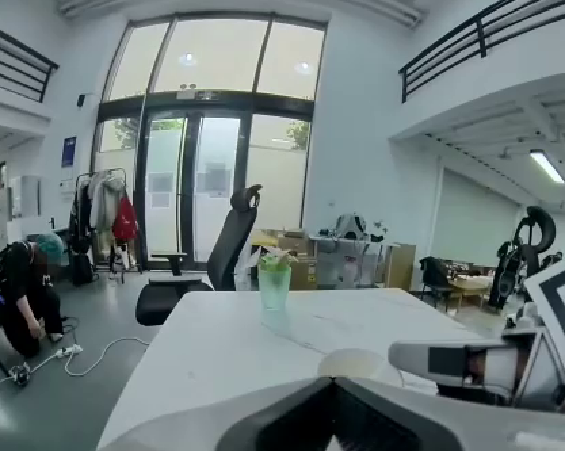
Which is farther away in this picture, the spot at pixel x=298, y=191 or the spot at pixel x=170, y=310?
the spot at pixel x=298, y=191
Distance, the spot at pixel x=417, y=260 to the vase at x=275, y=283? Roughly is fine.
I'd say 3.5 m.
Say the depth of the spot at pixel x=221, y=99. Roughly is fine.
It's roughly 3.0 m from the lens.
